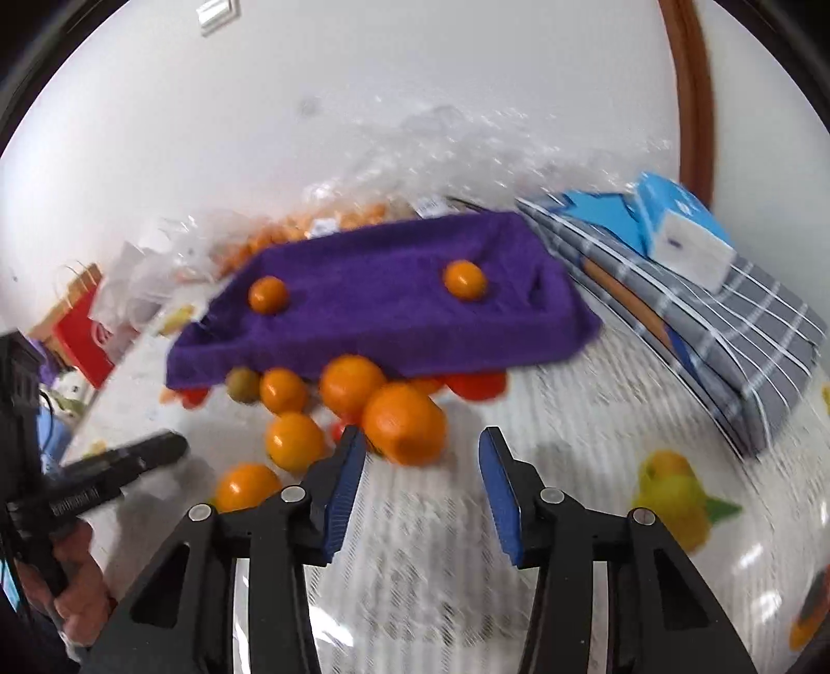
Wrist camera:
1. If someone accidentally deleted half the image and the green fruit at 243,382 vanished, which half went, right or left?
left
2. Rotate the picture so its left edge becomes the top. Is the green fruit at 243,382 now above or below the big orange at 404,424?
above
